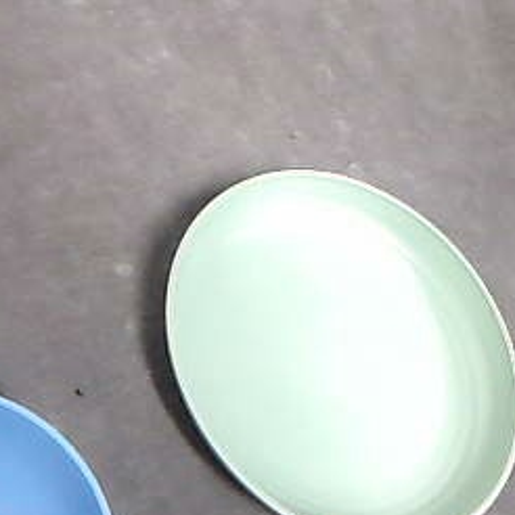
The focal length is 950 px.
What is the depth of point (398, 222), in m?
0.54
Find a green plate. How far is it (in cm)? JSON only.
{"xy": [342, 342], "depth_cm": 50.0}
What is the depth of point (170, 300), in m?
0.44
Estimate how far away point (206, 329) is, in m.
0.47
